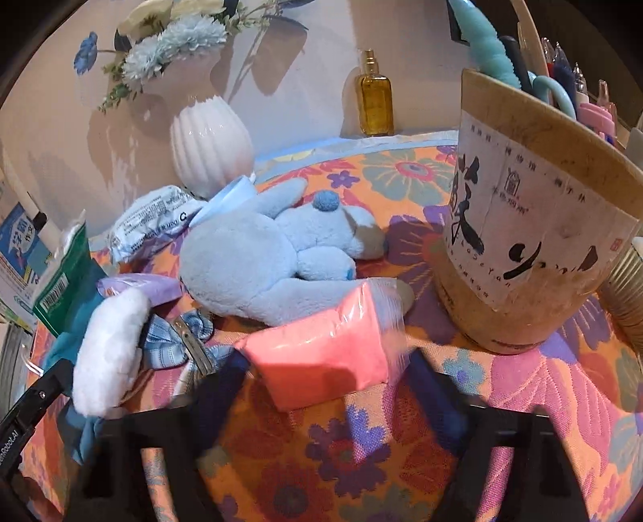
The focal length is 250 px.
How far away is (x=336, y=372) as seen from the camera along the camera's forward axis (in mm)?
100

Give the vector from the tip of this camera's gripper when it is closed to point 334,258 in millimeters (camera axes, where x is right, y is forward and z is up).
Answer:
(5, 2, 50)

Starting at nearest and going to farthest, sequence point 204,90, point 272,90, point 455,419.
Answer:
1. point 455,419
2. point 204,90
3. point 272,90

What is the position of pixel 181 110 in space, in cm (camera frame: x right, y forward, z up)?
(-13.8, 16.5, 16.8)

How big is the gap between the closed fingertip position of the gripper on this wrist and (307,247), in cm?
5.8

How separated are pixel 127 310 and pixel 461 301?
0.19 m

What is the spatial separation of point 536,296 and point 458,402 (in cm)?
5.0

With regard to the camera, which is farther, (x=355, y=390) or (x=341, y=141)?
(x=341, y=141)

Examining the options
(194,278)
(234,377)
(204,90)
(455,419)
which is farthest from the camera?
(204,90)

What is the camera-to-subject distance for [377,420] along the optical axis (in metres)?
0.10

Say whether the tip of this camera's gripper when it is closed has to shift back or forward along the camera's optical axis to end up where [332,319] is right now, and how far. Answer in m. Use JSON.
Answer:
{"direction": "back", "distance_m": 0.032}

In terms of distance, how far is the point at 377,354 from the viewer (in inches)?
4.13

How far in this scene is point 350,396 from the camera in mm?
113

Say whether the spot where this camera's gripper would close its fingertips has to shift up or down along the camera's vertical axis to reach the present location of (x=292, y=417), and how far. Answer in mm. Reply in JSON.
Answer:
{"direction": "down", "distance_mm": 31}

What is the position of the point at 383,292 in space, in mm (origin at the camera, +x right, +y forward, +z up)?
(29, 119, -4)

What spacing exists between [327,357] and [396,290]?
5.0cm

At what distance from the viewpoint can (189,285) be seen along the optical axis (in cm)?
11.7

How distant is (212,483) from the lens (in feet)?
0.30

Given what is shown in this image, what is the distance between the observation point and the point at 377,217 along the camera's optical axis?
0.18 metres

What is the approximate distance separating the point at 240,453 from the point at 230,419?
20 mm

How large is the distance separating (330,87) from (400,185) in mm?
199

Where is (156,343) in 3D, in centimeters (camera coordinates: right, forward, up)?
(-11.2, 13.5, -4.0)

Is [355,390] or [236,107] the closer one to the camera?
[355,390]

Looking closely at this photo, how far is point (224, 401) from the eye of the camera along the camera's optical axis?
0.276ft

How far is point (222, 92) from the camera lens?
23.6 centimetres

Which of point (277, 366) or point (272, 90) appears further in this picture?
point (272, 90)

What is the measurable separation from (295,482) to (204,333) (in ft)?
0.33
